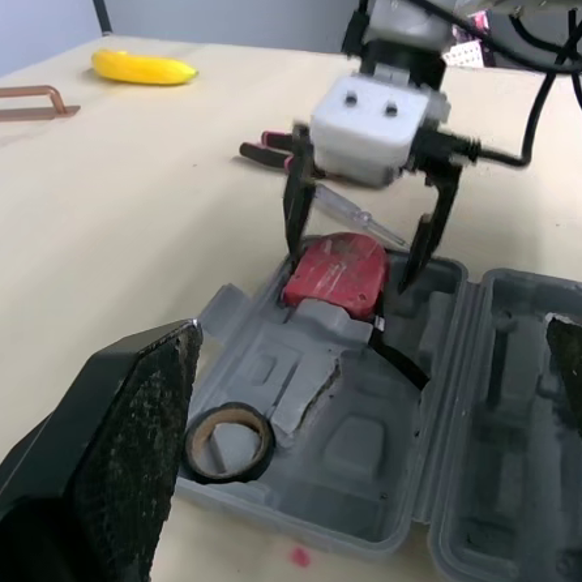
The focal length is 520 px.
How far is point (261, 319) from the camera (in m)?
0.310
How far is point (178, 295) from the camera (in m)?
0.347
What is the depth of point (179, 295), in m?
0.347
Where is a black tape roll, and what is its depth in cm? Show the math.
Pixel: (238, 413)
Edge pixels: (229, 402), (229, 482)
Span in pixels = 482 - 402 = 80 px
Physical span: about 4.0 cm
Depth = focal length * physical span / span in pixels = 520 * 4.0 / 80 = 26.0 cm
